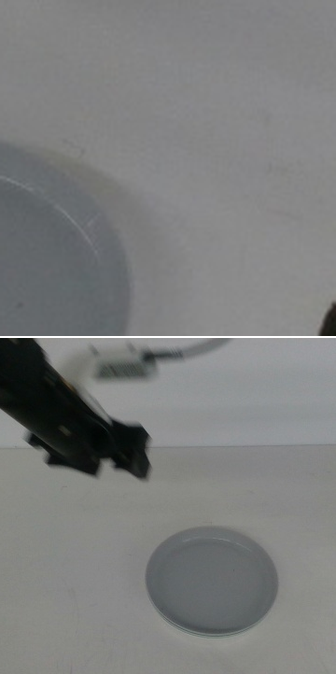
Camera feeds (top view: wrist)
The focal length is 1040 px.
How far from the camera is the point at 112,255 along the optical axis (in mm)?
508

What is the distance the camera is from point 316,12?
0.654 m

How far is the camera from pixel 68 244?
51.7 cm

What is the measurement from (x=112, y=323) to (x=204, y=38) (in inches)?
8.27

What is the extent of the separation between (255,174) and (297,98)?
64 millimetres

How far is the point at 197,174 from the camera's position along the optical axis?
1.836ft

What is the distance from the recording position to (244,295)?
1.685ft

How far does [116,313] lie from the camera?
48.8 cm

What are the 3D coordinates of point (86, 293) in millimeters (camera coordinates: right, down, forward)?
(-38, 59, 500)

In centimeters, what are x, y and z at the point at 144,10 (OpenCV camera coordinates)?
(-1.3, -9.6, 63.8)

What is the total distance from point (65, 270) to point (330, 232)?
13.5 cm

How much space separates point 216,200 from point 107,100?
0.086 m

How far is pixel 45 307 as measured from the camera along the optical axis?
0.493 meters

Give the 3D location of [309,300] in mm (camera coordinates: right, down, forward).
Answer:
(65, 62, 518)

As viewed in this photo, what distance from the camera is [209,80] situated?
0.606 m

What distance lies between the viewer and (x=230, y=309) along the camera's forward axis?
508mm
